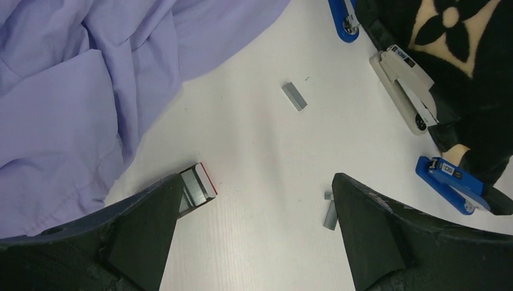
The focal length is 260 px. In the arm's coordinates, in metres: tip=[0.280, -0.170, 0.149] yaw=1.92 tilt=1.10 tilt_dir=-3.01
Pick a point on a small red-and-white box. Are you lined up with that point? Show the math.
Small red-and-white box: at (197, 183)
Where the gripper would land if it went straight down: (209, 185)
Error right in the image ≈ -0.011 m
Error up in the image ≈ 0.002 m
Image right, in the arm's axes = (cos(yaw), sin(yaw)) = (cos(1.92), sin(1.92)) = (-0.342, 0.940)
Image up, in the arm's axes = (-sin(yaw), cos(yaw)) = (-0.940, -0.342)
Move = error right × image right + error up × image up = -0.011 × (-0.342, 0.940) + 0.002 × (-0.940, -0.342) = (0.002, -0.011) m
Target = tip + move = (0.280, -0.170) + (0.002, -0.011) = (0.282, -0.181) m
Distance to move = √(0.002² + (-0.011)²) = 0.011 m
Lined up (within 0.02 m)? 0.011 < 0.02, so yes
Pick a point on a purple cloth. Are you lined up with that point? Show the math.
Purple cloth: at (72, 91)
Where the gripper would land if it went straight down: (209, 185)
Error right in the image ≈ -0.106 m
Error up in the image ≈ 0.058 m
Image right, in the arm's axes = (cos(yaw), sin(yaw)) = (cos(1.92), sin(1.92)) = (-0.342, 0.940)
Image up, in the arm's axes = (-sin(yaw), cos(yaw)) = (-0.940, -0.342)
Move = error right × image right + error up × image up = -0.106 × (-0.342, 0.940) + 0.058 × (-0.940, -0.342) = (-0.018, -0.119) m
Target = tip + move = (0.280, -0.170) + (-0.018, -0.119) = (0.262, -0.289) m
Distance to move = √((-0.018)² + (-0.119)²) = 0.120 m
Lined up (within 0.02 m)? 0.120 ≥ 0.02, so no
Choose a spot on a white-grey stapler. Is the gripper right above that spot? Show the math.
White-grey stapler: at (404, 85)
Where the gripper would land if it went straight down: (209, 185)
Error right in the image ≈ 0.293 m
Error up in the image ≈ 0.151 m
Image right, in the arm's axes = (cos(yaw), sin(yaw)) = (cos(1.92), sin(1.92)) = (-0.342, 0.940)
Image up, in the arm's axes = (-sin(yaw), cos(yaw)) = (-0.940, -0.342)
Move = error right × image right + error up × image up = 0.293 × (-0.342, 0.940) + 0.151 × (-0.940, -0.342) = (-0.242, 0.224) m
Target = tip + move = (0.280, -0.170) + (-0.242, 0.224) = (0.038, 0.054) m
Distance to move = √((-0.242)² + 0.224²) = 0.330 m
Lined up (within 0.02 m)? 0.330 ≥ 0.02, so no
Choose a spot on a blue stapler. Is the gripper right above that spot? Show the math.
Blue stapler: at (345, 18)
Where the gripper would land if it went straight down: (209, 185)
Error right in the image ≈ 0.192 m
Error up in the image ≈ 0.240 m
Image right, in the arm's axes = (cos(yaw), sin(yaw)) = (cos(1.92), sin(1.92)) = (-0.342, 0.940)
Image up, in the arm's axes = (-sin(yaw), cos(yaw)) = (-0.940, -0.342)
Move = error right × image right + error up × image up = 0.192 × (-0.342, 0.940) + 0.240 × (-0.940, -0.342) = (-0.291, 0.098) m
Target = tip + move = (0.280, -0.170) + (-0.291, 0.098) = (-0.011, -0.072) m
Distance to move = √((-0.291)² + 0.098²) = 0.307 m
Lined up (within 0.02 m)? 0.307 ≥ 0.02, so no
